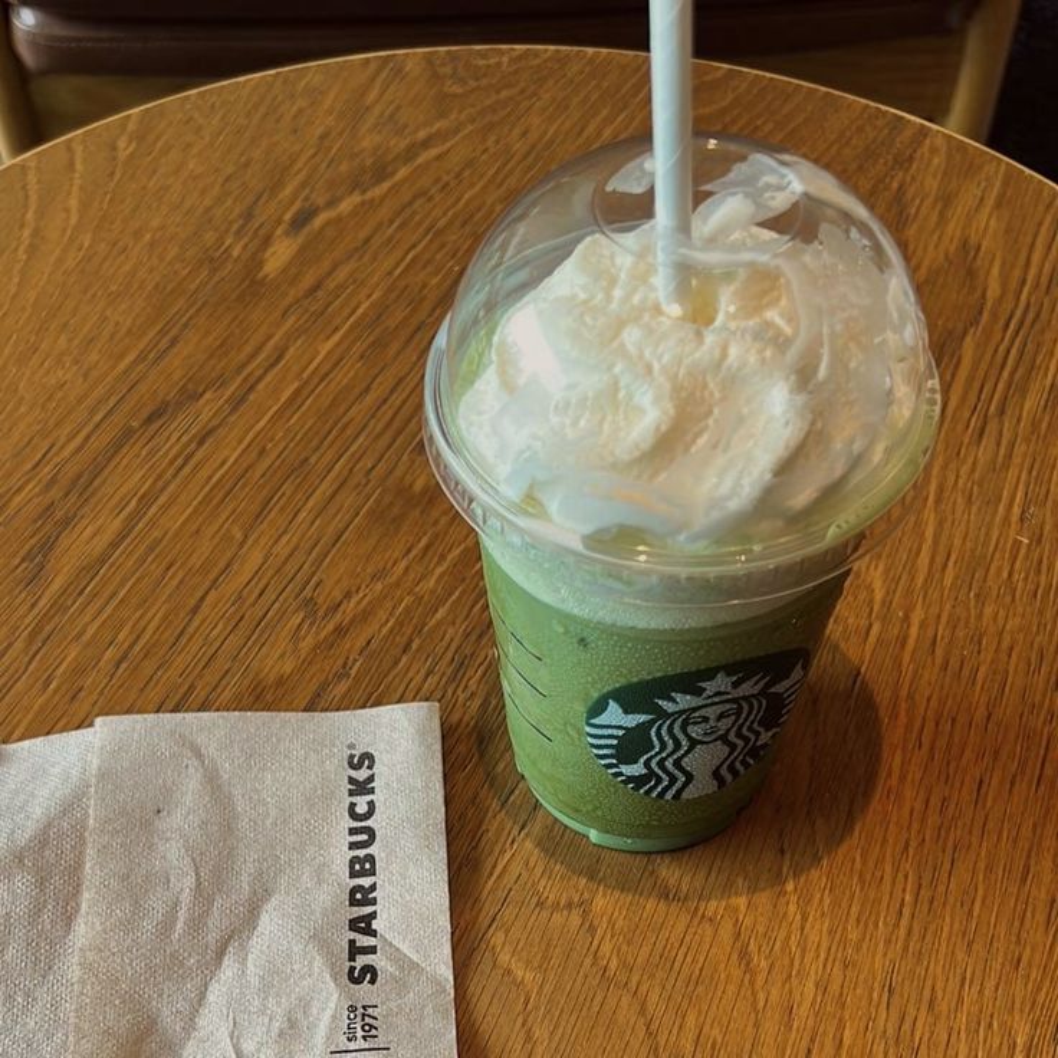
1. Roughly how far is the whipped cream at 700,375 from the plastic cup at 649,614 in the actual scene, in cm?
roughly 4.8cm
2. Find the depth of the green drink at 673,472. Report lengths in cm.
roughly 40.7cm
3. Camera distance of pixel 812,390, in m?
roughly 0.412m
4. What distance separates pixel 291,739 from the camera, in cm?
roughly 50.2cm
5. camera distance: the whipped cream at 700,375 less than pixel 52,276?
yes
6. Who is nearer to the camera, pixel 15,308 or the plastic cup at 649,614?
the plastic cup at 649,614
